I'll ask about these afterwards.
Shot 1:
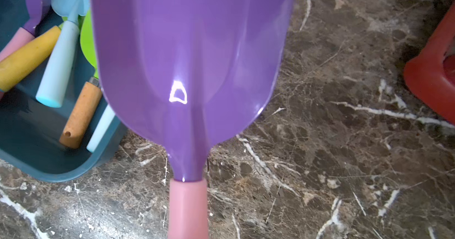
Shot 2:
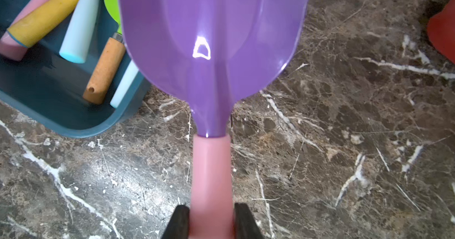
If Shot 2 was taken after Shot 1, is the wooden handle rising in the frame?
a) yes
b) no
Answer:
a
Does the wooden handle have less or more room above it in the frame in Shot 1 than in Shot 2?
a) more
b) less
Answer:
a
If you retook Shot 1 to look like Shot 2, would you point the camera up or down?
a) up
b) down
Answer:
b
